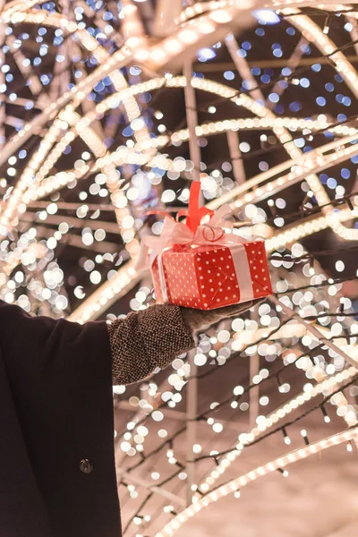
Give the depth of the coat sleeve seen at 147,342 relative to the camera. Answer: 1.69 m.
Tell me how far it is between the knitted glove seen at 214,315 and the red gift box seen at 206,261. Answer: 0.10 m.
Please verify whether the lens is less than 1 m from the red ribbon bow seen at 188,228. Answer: No.
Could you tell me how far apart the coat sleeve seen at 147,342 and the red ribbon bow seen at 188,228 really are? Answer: 0.23 m.
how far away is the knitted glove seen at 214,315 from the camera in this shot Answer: 1.69 m.
